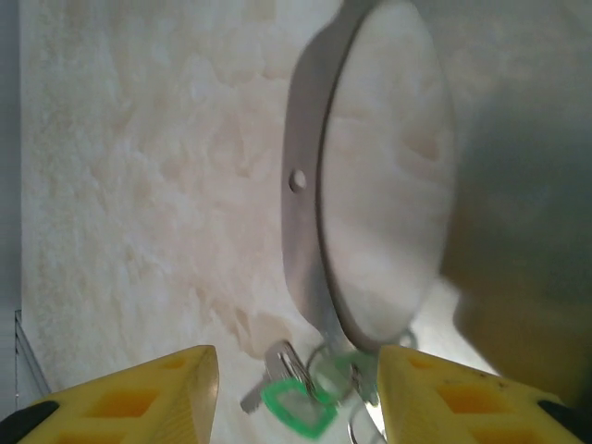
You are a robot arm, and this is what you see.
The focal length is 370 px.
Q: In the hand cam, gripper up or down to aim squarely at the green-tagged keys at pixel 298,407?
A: down
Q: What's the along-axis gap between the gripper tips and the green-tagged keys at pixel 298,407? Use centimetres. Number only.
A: 3.5
